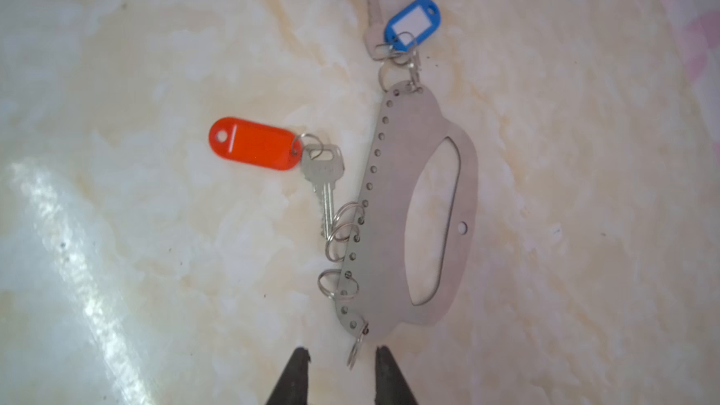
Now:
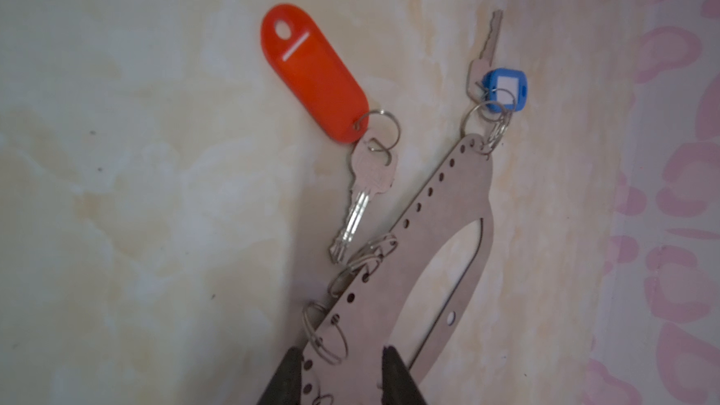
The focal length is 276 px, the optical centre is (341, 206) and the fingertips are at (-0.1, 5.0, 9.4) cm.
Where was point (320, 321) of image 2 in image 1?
[338, 279]
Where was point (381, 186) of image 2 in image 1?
[334, 174]
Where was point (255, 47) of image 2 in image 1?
[213, 156]
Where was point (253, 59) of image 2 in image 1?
[215, 162]
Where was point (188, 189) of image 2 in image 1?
[222, 249]
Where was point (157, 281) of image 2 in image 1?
[232, 301]
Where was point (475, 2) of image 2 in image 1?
out of view
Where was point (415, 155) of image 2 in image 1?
[353, 135]
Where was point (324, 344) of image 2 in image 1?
[348, 293]
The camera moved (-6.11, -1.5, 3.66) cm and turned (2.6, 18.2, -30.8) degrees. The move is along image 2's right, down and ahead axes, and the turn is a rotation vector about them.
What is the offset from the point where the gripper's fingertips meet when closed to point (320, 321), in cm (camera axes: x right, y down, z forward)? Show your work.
In image 1: (338, 279)
Lens distortion: small
With the camera's turn undone = (338, 279) rotated by (-2.6, -18.2, 30.8) degrees = (205, 261)
Disparity in x = 205 - 320 = -115 px
Pixels from centre = 205 - 341 = -136 px
Depth = (focal length · move right - pixels from centre · move ahead) / disparity = (276 · (-6.11) - (-136) · 3.66) / (-115) = (-1686.36 - (-497.76)) / (-115) = -1188.6 / (-115) = 10.3 cm
Right of the camera ≈ -0.8 cm
Down from the camera ≈ 4.0 cm
Offset = (right, down, depth) - fingertips = (-0.8, 4.0, 10.3) - (-0.1, 5.0, 9.4) = (-0.7, -1.0, 0.9) cm
Between the fingers? maybe
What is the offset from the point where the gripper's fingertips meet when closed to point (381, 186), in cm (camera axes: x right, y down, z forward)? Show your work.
In image 1: (334, 174)
Lens distortion: small
With the camera's turn undone = (334, 174) rotated by (-2.6, -18.2, 30.8) degrees = (263, 162)
Disparity in x = 263 - 381 = -118 px
Pixels from centre = 263 - 341 = -78 px
Depth = (focal length · move right - pixels from centre · move ahead) / disparity = (276 · (-6.11) - (-78) · 3.66) / (-118) = (-1686.36 - (-285.48)) / (-118) = -1400.88 / (-118) = 11.9 cm
Right of the camera = (x - centre x) · depth / focal length = (381 - 341) · 11.9 / 276 = 1.7 cm
Down from the camera = (y - centre y) · depth / focal length = (186 - 206) · 11.9 / 276 = -0.9 cm
Offset = (right, down, depth) - fingertips = (1.7, -0.9, 11.9) - (-0.1, 5.0, 9.4) = (1.8, -5.9, 2.5) cm
Between the fingers? no
